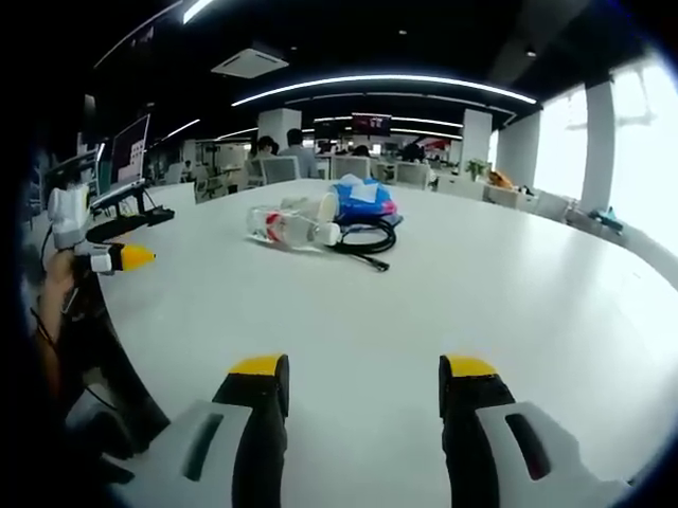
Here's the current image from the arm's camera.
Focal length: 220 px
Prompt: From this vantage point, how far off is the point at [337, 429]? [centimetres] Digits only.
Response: 10.9

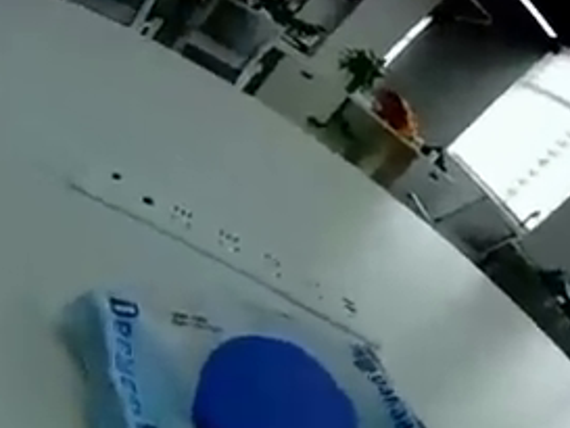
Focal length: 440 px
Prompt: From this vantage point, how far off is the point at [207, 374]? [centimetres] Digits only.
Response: 21.4

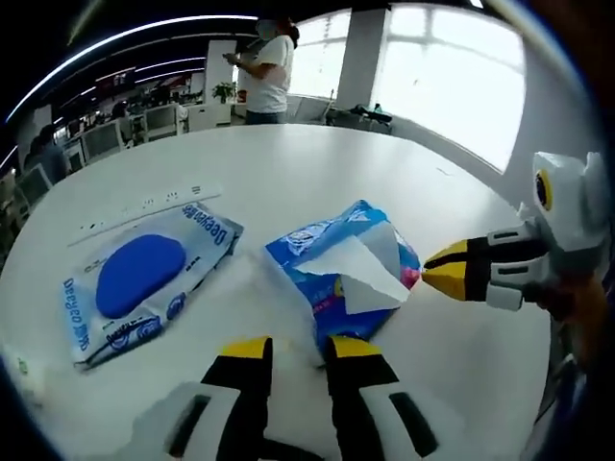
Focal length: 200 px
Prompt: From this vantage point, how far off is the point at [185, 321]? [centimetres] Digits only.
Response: 13.8

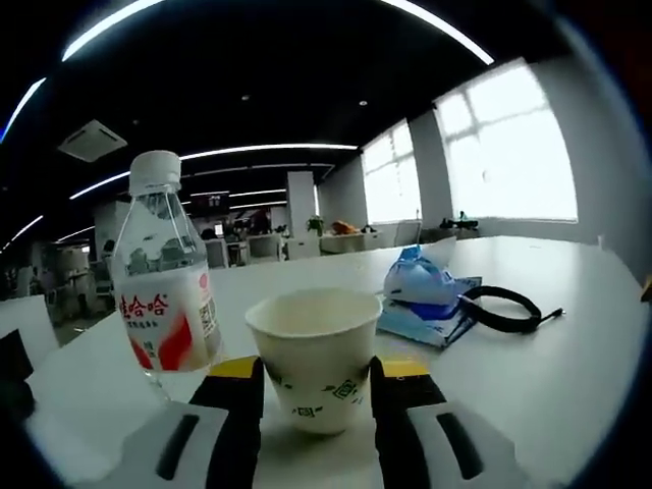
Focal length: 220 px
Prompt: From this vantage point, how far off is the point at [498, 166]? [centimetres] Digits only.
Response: 166.1

